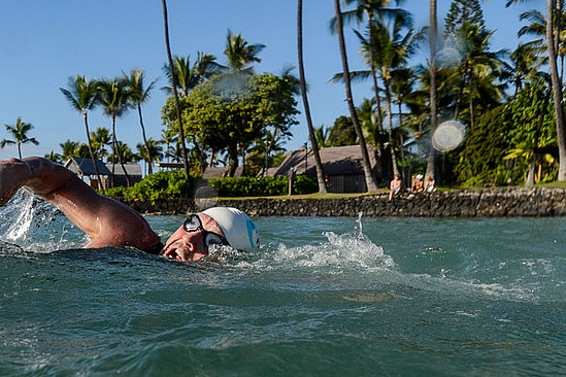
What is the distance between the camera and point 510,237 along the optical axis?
34.7 ft

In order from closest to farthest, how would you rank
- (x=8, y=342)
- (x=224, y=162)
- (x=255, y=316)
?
(x=8, y=342)
(x=255, y=316)
(x=224, y=162)

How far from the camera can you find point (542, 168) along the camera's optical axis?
29530 millimetres

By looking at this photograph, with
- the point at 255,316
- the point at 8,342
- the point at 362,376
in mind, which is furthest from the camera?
the point at 255,316

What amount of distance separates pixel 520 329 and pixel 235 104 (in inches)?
1736

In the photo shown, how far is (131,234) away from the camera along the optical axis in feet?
17.5

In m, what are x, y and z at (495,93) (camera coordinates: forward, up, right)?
(36.08, 5.38, 12.00)

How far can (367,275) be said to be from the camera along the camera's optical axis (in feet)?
16.4

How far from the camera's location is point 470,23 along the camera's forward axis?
3365cm

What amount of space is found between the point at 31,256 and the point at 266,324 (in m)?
2.15

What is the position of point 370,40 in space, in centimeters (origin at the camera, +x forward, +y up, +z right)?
(3277, 750, 446)

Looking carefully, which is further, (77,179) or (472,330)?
(77,179)

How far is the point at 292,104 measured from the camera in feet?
167

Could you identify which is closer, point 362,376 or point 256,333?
point 362,376

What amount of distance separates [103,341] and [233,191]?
25091 millimetres

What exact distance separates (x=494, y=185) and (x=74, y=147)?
196 ft

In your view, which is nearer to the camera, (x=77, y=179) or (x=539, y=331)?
(x=539, y=331)

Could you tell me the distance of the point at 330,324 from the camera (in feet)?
9.51

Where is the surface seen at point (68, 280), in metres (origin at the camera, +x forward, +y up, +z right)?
(3.81, -0.50, -1.16)

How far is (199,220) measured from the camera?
18.7 feet

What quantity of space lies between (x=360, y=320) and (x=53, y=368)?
1.37 meters

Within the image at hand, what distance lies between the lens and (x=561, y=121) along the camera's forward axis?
21818mm

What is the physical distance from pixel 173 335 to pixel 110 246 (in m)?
2.45
